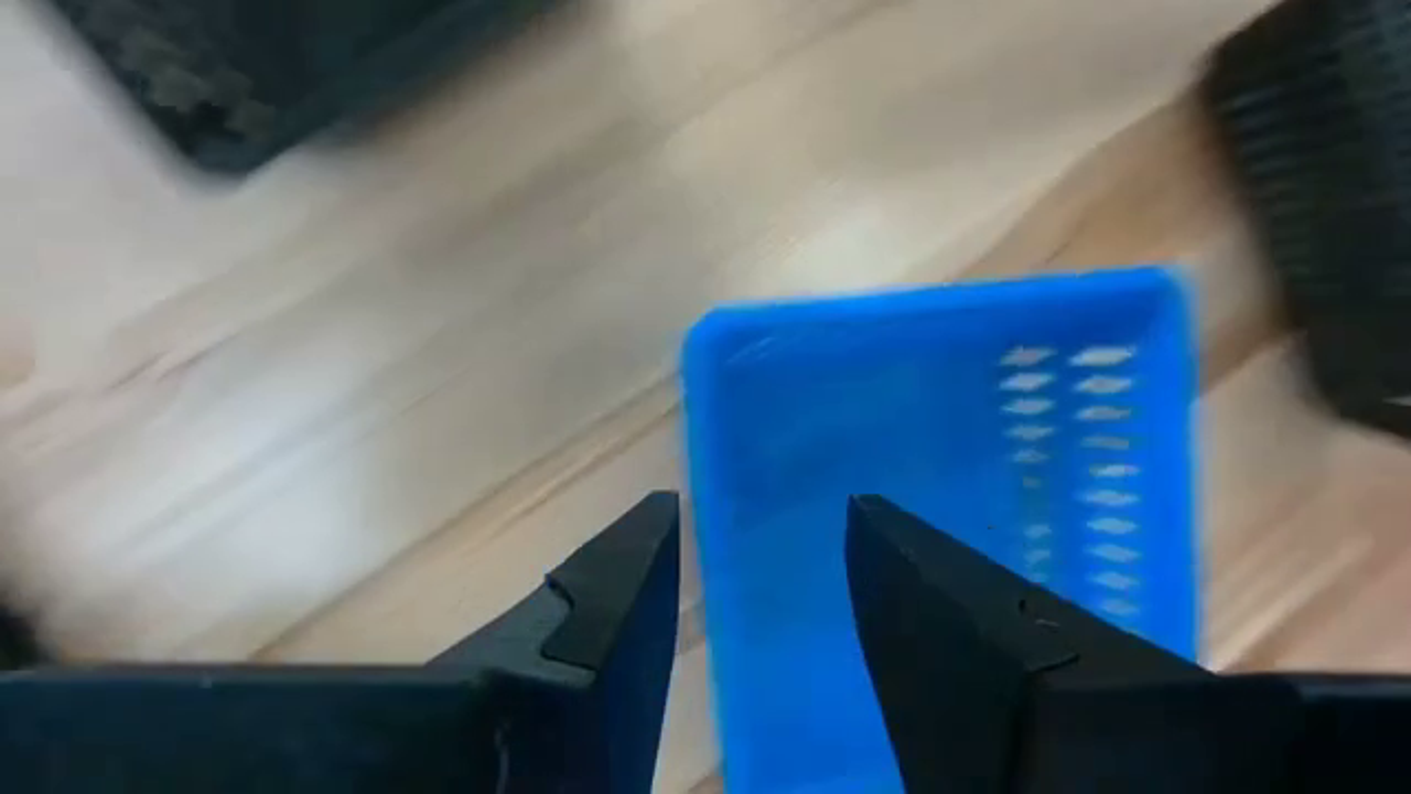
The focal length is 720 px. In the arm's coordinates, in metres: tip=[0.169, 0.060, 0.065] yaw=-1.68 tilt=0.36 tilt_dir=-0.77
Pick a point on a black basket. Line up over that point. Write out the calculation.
Black basket: at (1306, 89)
Spot straight below the gripper: (676, 452)
Gap right in the image ≈ 0.168 m
Gap up in the image ≈ 0.099 m
Image right, in the arm's axes = (cos(yaw), sin(yaw)) = (cos(-1.68), sin(-1.68)) = (-0.109, -0.994)
Image up, in the arm's axes = (-sin(yaw), cos(yaw)) = (0.994, -0.109)
Move = gap right × image right + gap up × image up = 0.168 × (-0.109, -0.994) + 0.099 × (0.994, -0.109) = (0.080, -0.178) m
Target = tip + move = (0.169, 0.060) + (0.080, -0.178) = (0.249, -0.118) m
Length of the move = √(0.080² + (-0.178)²) = 0.195 m
Lined up already (within 0.02 m)? 0.195 ≥ 0.02, so no
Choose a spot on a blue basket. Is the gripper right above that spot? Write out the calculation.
Blue basket: at (982, 400)
Spot straight below the gripper: (676, 452)
Gap right in the image ≈ 0.089 m
Gap up in the image ≈ 0.014 m
Image right, in the arm's axes = (cos(yaw), sin(yaw)) = (cos(-1.68), sin(-1.68)) = (-0.109, -0.994)
Image up, in the arm's axes = (-sin(yaw), cos(yaw)) = (0.994, -0.109)
Move = gap right × image right + gap up × image up = 0.089 × (-0.109, -0.994) + 0.014 × (0.994, -0.109) = (0.004, -0.090) m
Target = tip + move = (0.169, 0.060) + (0.004, -0.090) = (0.173, -0.030) m
Length of the move = √(0.004² + (-0.090)²) = 0.090 m
Lined up (within 0.02 m)? 0.090 ≥ 0.02, so no
